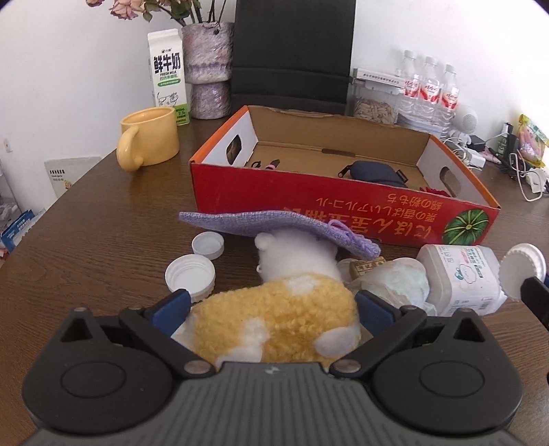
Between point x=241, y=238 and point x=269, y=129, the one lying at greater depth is point x=269, y=129.
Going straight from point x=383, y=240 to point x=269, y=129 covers 10.6 inches.
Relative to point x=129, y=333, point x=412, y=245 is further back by 6.6 inches.
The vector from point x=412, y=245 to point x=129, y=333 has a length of 10.3 inches.
